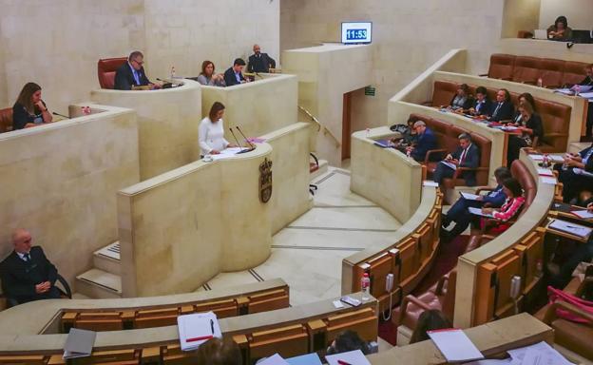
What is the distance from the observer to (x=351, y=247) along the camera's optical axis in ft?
26.7

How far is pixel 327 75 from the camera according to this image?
42.9 feet

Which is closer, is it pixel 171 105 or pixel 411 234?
pixel 411 234

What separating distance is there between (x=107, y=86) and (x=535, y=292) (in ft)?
20.3

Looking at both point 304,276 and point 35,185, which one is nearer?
point 35,185

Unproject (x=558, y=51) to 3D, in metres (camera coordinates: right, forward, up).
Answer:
(5.05, 11.71, 2.52)

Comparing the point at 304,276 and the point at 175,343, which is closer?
the point at 175,343

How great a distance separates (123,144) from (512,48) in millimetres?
8978

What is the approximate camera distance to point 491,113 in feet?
32.3

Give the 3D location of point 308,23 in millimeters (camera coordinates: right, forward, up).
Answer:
(311, 15906, 4173)

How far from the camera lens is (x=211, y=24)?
11719mm

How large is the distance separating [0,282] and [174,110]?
3416mm

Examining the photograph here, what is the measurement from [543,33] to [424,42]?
280 centimetres

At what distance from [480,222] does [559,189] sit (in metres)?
0.89

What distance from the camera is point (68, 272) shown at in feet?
21.5

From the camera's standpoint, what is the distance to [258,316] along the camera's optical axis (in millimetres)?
3795

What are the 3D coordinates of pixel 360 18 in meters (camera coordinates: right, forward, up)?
(1.59, 15.08, 4.07)

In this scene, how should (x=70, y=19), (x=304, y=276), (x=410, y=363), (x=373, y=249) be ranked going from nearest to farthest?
(x=410, y=363) < (x=373, y=249) < (x=304, y=276) < (x=70, y=19)

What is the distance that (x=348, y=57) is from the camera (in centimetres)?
1395

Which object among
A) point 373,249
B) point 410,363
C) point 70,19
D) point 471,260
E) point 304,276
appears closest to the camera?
point 410,363

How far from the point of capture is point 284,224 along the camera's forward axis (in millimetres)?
8898

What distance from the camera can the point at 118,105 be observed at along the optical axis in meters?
7.91

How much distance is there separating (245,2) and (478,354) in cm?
1066
